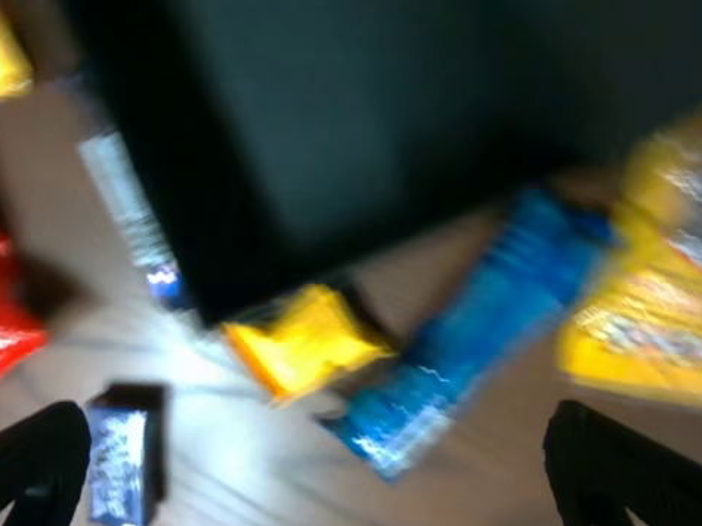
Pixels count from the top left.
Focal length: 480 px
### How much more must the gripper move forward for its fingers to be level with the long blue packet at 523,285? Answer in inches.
~5.5 in

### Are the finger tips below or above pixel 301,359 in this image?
below

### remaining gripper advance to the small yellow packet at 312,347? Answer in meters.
~0.142 m

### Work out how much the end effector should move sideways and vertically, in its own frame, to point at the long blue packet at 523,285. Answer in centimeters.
10.4 cm right / 3.6 cm down

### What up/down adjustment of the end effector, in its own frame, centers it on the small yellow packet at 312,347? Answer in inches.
3.0 in down

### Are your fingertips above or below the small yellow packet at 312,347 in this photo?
below

